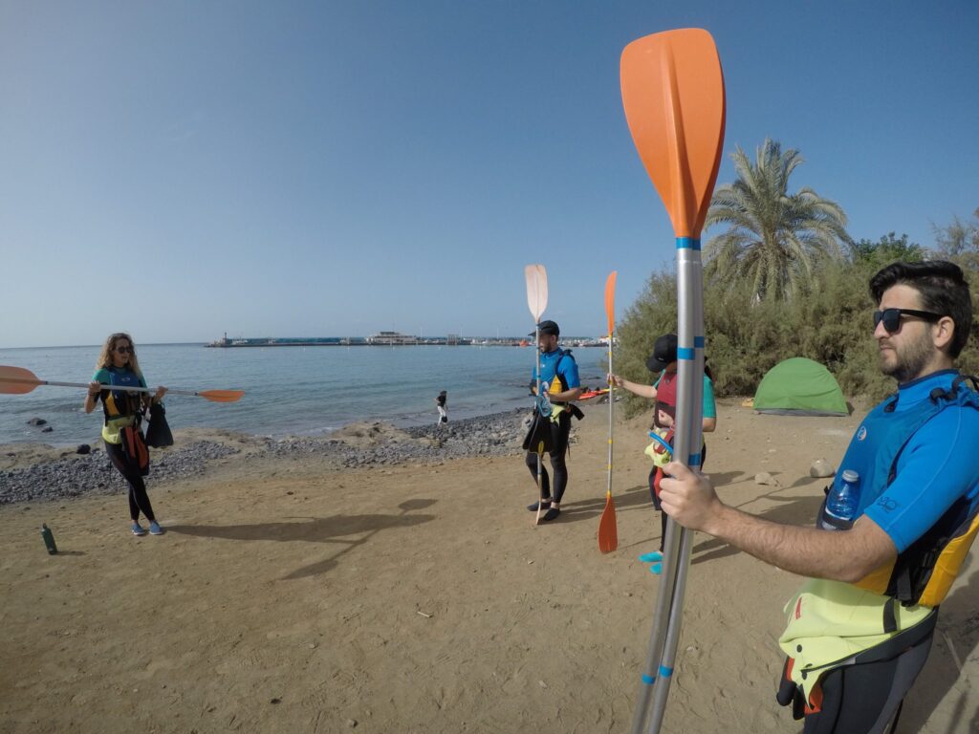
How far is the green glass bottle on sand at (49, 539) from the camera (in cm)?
532.0
